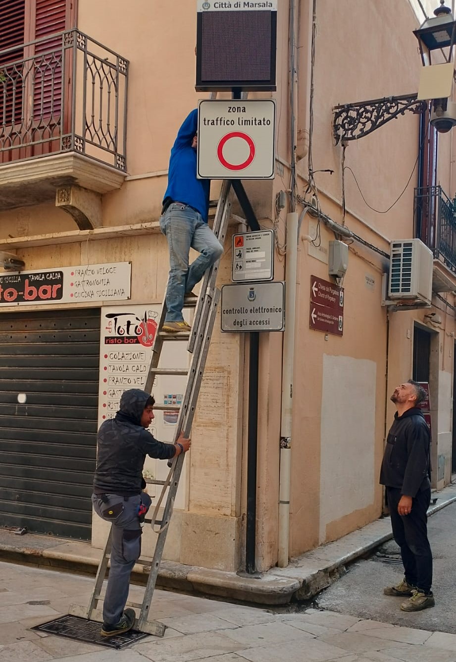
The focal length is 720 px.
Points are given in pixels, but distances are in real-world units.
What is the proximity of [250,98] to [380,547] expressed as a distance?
17.2 ft

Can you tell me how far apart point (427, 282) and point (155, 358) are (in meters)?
5.41

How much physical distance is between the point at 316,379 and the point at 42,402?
3.11m

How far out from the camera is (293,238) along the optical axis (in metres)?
7.06

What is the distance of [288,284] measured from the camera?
7016mm

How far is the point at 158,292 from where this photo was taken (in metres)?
7.33

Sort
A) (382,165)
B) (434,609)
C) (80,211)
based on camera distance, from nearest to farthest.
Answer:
(434,609) → (80,211) → (382,165)

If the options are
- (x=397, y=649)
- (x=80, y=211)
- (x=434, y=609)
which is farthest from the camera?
(x=80, y=211)

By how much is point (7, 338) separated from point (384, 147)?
5.89 m

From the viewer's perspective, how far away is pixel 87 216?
297 inches

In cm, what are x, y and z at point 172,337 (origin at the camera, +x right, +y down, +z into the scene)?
(-45, 5, 591)

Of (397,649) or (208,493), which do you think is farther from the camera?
(208,493)

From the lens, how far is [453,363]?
49.9 feet

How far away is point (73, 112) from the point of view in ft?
23.1

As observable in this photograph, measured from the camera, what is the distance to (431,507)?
11.0 meters

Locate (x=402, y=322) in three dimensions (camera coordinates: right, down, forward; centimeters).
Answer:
(264, -13, 1097)

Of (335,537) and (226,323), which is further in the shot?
(335,537)

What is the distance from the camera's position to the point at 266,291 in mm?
6691

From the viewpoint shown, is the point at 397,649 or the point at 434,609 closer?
the point at 397,649

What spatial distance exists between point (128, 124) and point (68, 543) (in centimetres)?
449

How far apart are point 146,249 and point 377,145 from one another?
4322mm

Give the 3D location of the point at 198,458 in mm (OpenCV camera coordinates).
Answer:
(-279, 1215, 6914)

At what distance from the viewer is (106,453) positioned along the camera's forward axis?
17.0 ft
